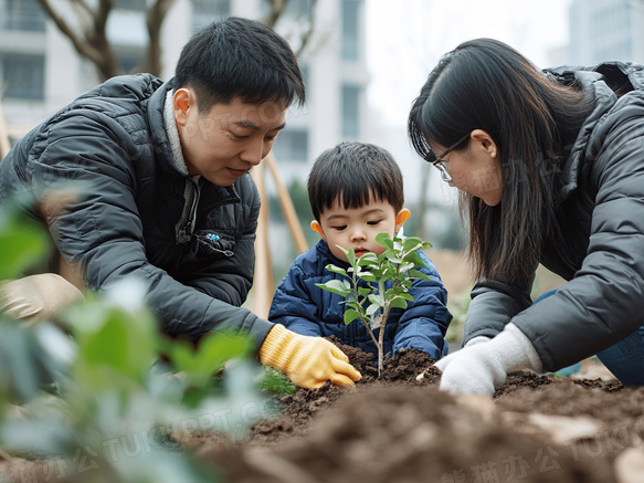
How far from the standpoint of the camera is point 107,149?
6.69 ft

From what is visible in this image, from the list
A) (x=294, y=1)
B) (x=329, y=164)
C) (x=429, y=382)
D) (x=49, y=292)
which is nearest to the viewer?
(x=429, y=382)

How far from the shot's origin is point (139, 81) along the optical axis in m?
2.46

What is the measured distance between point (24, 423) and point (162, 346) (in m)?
0.15

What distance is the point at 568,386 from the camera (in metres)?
1.22

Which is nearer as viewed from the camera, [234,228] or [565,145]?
[565,145]

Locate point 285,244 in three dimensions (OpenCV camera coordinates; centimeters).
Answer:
(-41, 4, 771)

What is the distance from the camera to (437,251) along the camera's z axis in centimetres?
998

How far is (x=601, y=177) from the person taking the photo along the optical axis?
5.47 ft

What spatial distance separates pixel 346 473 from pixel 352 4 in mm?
16214

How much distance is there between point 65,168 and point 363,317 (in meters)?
0.97

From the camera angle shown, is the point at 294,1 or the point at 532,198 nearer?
the point at 532,198

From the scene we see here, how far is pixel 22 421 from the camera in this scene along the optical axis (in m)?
0.67

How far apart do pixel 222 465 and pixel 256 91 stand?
1553 millimetres

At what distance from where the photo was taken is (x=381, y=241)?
186cm

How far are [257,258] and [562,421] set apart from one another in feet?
11.8

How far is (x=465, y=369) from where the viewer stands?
141cm

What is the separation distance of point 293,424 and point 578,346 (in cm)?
66

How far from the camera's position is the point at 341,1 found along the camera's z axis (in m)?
15.5

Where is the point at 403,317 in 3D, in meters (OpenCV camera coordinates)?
(0.30, 0.28, 2.43)

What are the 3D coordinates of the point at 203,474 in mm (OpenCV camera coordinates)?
(-104, 205, 596)

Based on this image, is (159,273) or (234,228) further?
(234,228)

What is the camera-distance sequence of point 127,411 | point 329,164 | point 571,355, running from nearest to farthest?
point 127,411 → point 571,355 → point 329,164
